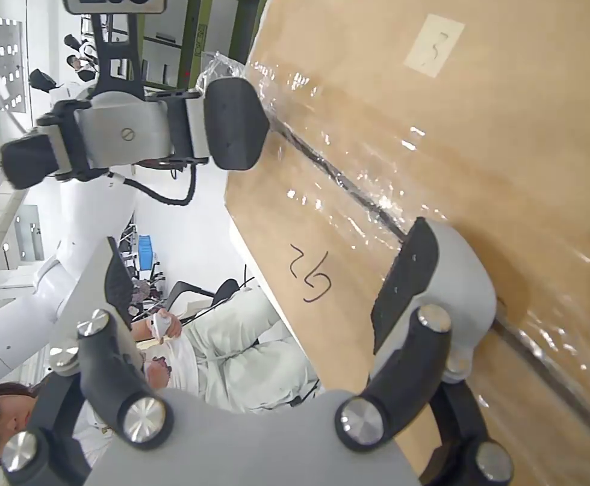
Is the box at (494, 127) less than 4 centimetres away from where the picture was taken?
nope
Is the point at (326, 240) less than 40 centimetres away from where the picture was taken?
yep
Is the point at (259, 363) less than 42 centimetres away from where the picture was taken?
nope
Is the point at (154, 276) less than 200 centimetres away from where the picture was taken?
nope
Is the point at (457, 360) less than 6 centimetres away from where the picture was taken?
nope
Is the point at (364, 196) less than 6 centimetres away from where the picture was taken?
nope
